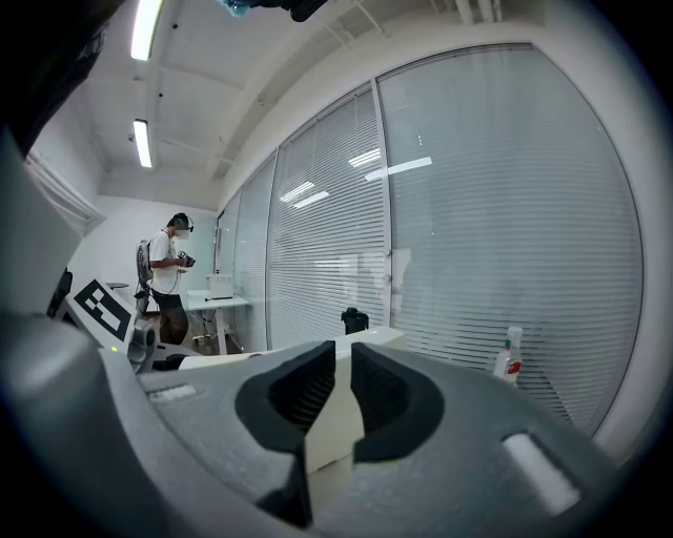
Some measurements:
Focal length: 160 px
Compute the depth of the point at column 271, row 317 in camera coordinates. 133.0 centimetres
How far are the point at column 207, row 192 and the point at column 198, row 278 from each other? 228.6 centimetres
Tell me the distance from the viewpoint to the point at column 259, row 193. 168.5 centimetres
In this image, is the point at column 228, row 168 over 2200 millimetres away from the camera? yes
